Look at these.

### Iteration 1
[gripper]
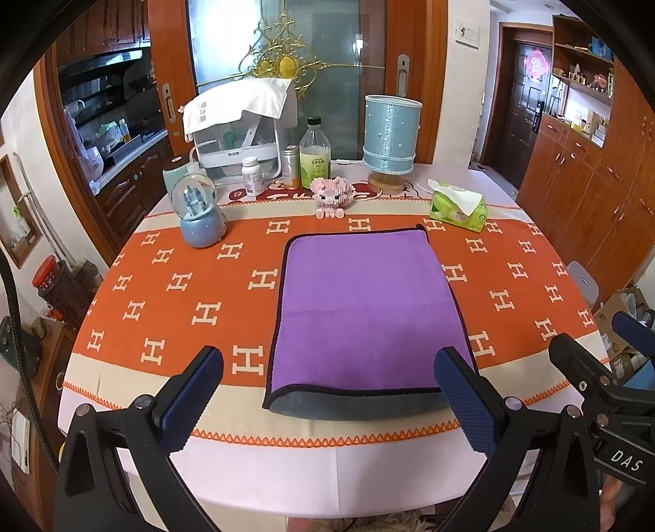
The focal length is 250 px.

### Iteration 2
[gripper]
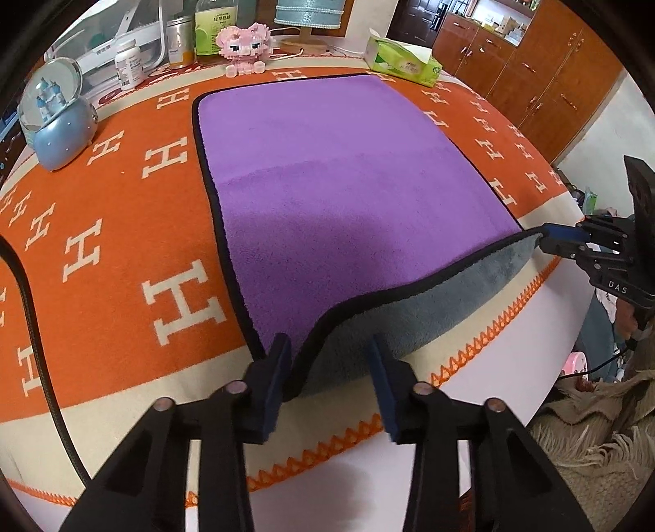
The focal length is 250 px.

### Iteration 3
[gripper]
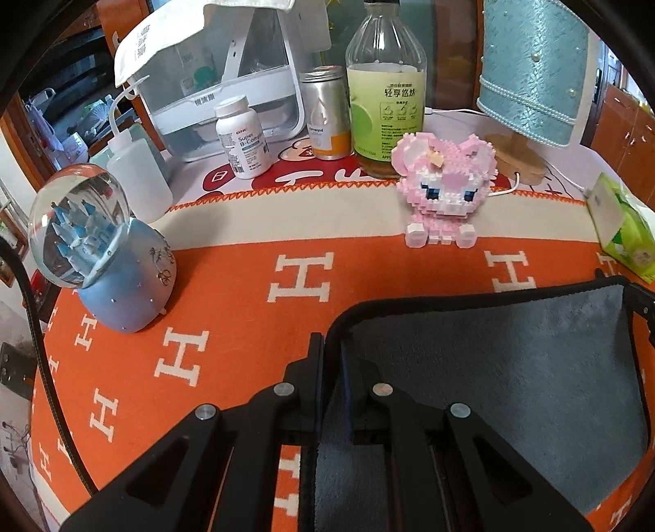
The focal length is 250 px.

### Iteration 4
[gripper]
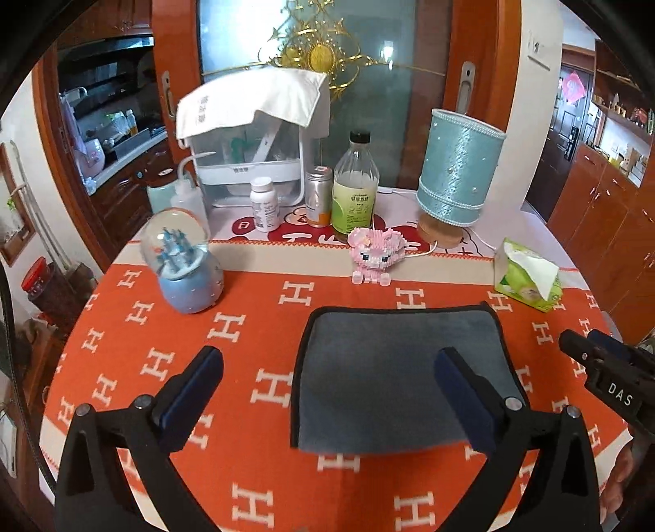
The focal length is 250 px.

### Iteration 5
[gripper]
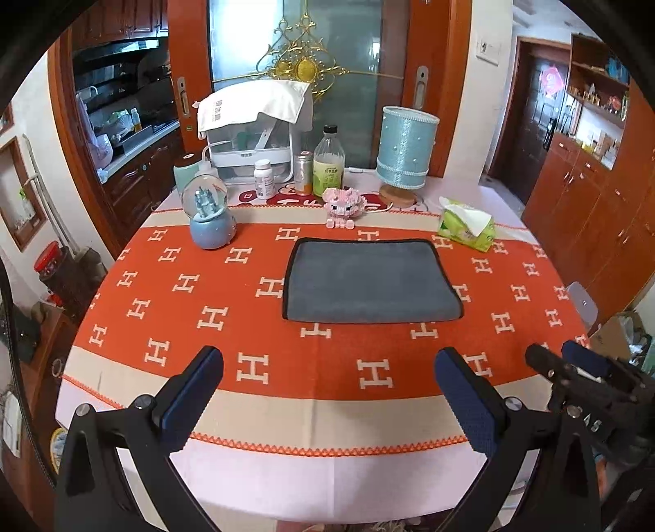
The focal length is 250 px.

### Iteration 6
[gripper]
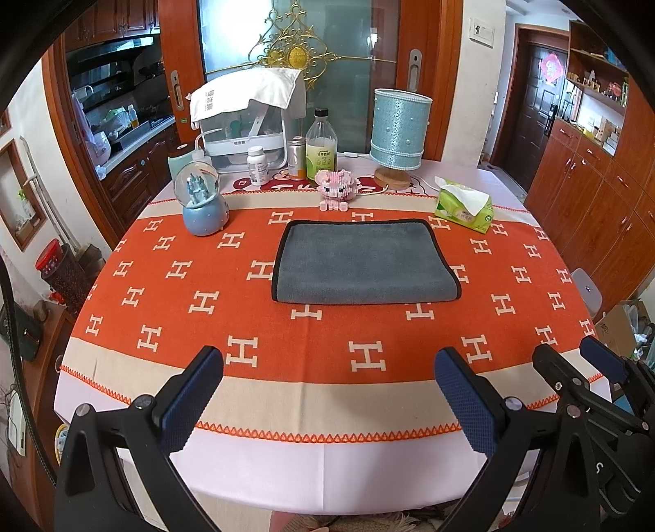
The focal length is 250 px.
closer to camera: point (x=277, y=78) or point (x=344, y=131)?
point (x=277, y=78)
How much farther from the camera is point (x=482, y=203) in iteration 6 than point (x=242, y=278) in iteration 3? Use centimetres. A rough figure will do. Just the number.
26
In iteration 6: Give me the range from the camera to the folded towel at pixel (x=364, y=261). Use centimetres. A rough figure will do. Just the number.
42
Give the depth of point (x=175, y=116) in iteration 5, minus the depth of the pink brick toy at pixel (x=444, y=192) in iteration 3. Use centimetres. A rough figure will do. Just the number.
138
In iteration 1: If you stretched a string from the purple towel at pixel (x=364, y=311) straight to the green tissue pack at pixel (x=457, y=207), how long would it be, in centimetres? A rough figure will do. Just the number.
32
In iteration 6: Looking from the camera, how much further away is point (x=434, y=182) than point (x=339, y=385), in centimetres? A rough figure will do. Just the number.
34
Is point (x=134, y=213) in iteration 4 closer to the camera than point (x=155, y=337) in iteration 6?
No
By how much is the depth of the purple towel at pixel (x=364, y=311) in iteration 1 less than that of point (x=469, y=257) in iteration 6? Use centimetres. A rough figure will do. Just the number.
7
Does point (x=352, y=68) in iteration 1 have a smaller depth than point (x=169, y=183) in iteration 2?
No
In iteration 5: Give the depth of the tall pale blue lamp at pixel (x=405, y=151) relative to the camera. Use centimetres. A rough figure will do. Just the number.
50
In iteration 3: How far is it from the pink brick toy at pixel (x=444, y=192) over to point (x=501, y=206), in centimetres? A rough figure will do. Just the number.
11
